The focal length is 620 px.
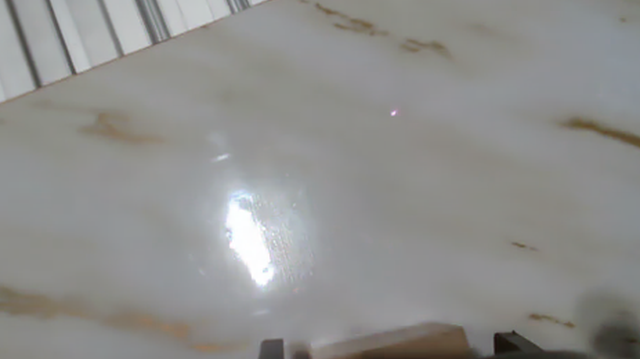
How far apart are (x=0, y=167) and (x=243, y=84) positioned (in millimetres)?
130

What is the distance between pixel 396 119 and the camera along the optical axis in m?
0.32

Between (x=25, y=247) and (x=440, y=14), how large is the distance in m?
0.24

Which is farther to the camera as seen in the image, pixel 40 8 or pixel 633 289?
pixel 40 8

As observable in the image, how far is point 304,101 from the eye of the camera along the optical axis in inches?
12.62

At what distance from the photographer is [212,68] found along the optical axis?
322mm

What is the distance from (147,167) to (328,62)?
107mm

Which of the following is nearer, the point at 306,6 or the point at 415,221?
the point at 415,221

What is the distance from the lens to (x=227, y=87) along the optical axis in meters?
0.32

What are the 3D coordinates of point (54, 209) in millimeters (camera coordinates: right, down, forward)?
(-132, 15, 305)

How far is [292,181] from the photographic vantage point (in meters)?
0.31

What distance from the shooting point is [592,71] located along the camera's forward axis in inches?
12.94

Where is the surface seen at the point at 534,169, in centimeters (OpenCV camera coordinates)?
(10.6, -0.5, 31.8)

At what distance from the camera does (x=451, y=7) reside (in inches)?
13.12

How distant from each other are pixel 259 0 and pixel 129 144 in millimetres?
102

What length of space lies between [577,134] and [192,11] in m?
0.21

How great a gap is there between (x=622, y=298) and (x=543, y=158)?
0.08m

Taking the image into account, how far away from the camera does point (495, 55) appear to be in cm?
32.9

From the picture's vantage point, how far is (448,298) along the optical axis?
30.3 cm

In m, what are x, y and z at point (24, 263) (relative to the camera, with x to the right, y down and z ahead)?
(-0.145, 0.041, 0.299)
